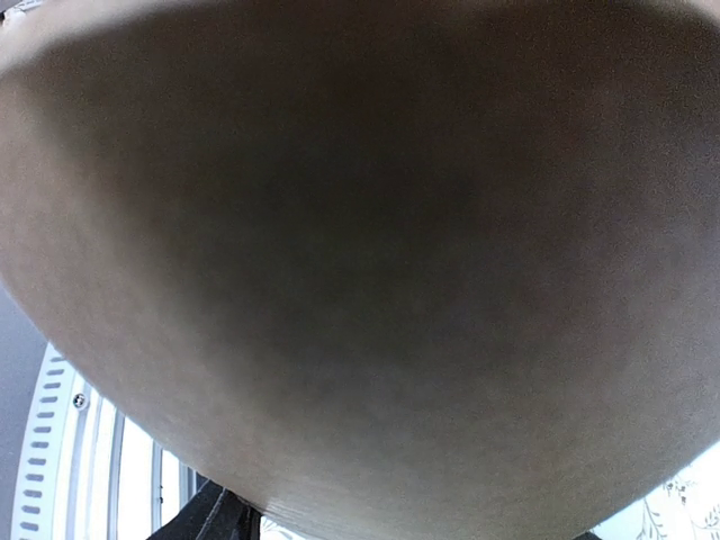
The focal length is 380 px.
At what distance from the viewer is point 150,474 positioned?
0.17 m

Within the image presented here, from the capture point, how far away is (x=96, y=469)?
0.16 metres

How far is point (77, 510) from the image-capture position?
14.3 cm

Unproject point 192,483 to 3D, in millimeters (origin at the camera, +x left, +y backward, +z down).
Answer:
(87, -164, 111)

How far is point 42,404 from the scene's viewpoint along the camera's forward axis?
187 millimetres

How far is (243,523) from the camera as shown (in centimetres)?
5.9

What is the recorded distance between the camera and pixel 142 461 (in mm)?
169

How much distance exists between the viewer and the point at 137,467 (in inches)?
6.56

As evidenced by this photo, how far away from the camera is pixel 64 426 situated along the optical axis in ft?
0.58

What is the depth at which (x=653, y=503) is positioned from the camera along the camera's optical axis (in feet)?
0.45
